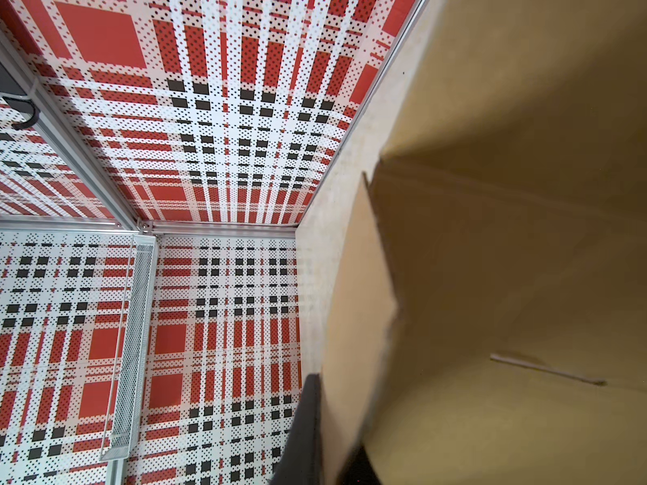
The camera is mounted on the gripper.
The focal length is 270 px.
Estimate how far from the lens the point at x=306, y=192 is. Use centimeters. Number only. 72.9
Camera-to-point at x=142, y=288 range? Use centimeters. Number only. 70.4
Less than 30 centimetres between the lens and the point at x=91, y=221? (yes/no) no
